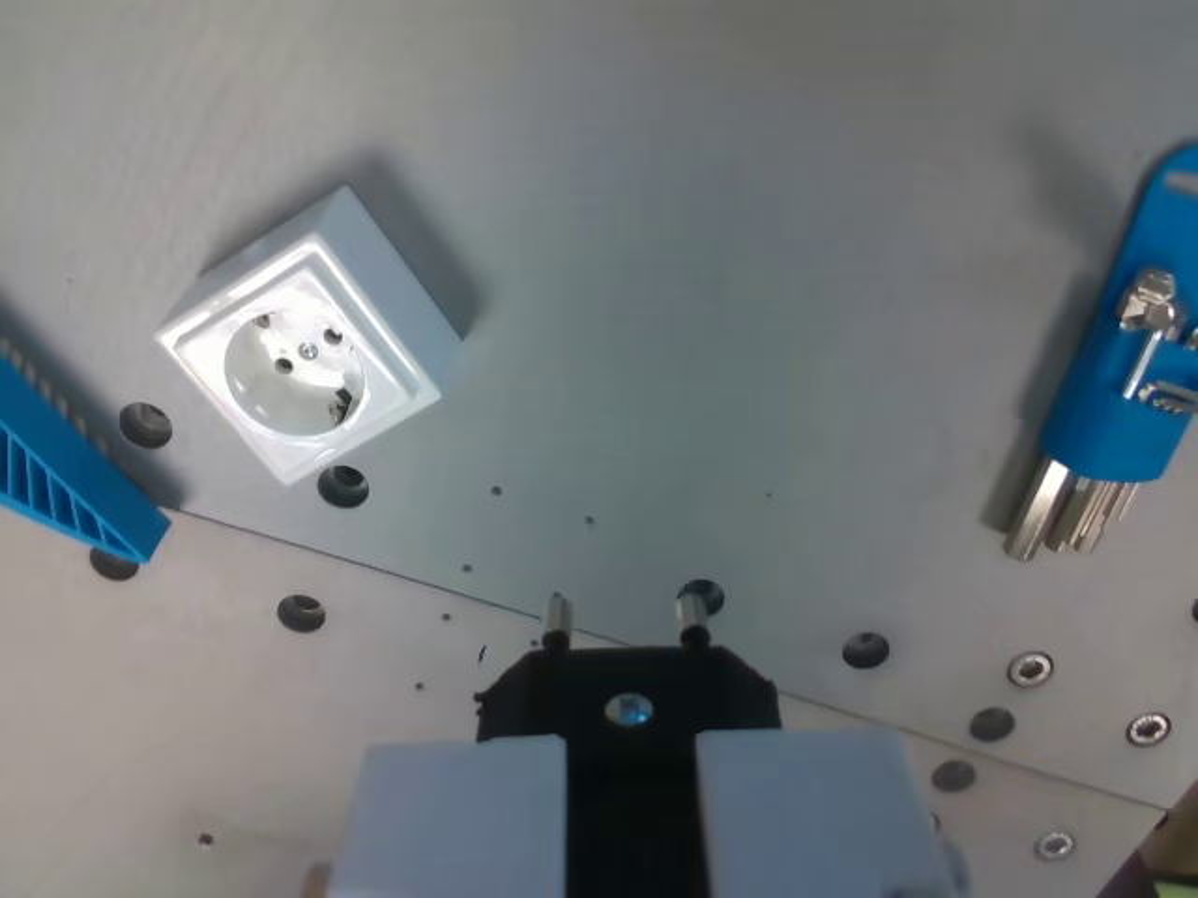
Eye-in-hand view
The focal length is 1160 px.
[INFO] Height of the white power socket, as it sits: 0.051 metres
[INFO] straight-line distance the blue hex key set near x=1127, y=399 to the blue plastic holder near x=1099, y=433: 0.014 metres
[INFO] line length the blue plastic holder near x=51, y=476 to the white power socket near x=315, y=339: 0.100 metres
